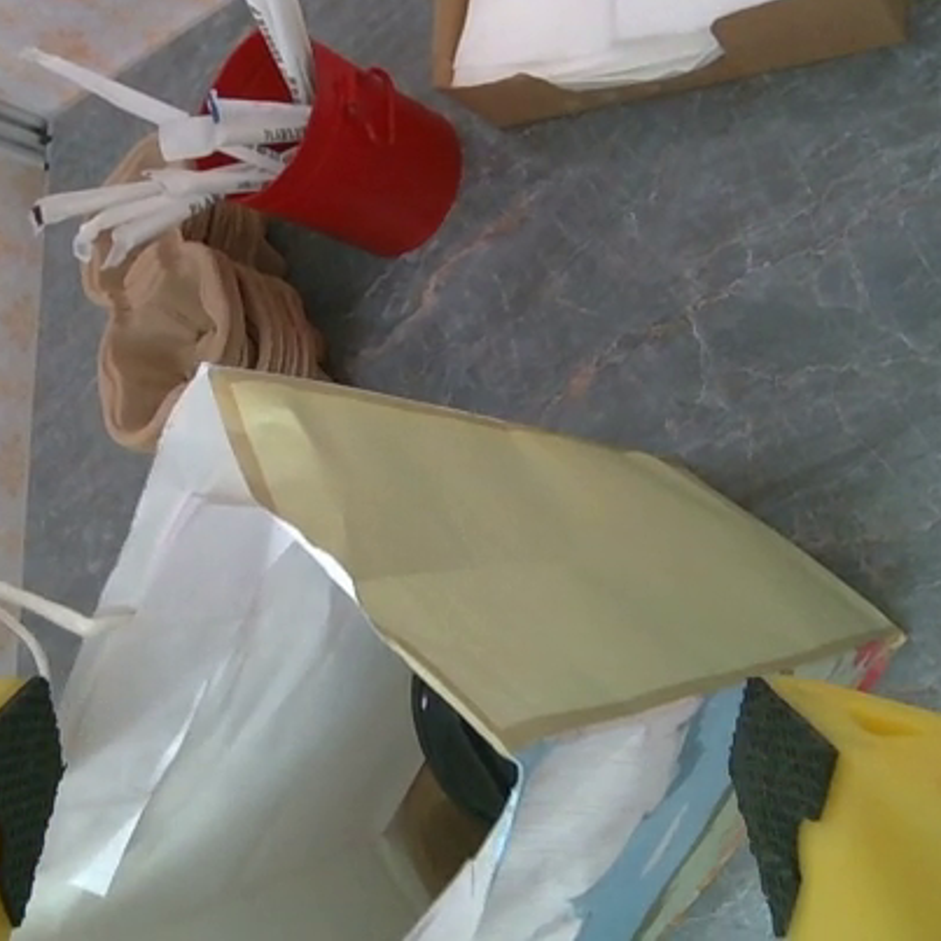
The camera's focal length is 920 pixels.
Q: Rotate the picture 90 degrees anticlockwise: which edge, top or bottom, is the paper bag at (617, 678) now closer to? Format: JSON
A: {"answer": "top"}
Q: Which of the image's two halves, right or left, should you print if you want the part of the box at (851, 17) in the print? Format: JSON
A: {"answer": "right"}
